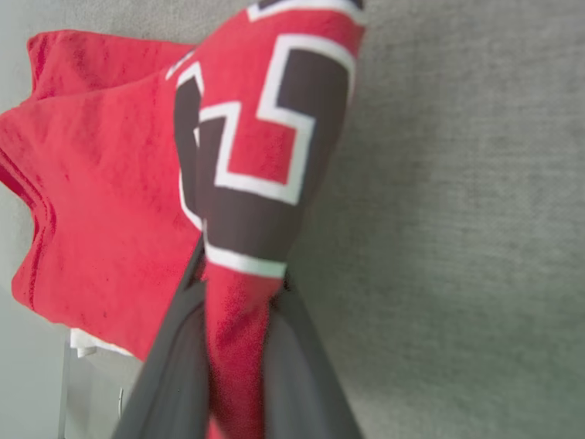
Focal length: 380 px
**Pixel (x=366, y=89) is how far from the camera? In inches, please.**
4.6 in

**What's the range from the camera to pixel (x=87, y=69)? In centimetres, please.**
18.6 cm

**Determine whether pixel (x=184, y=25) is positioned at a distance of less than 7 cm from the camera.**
no

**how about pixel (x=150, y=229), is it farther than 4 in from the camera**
yes

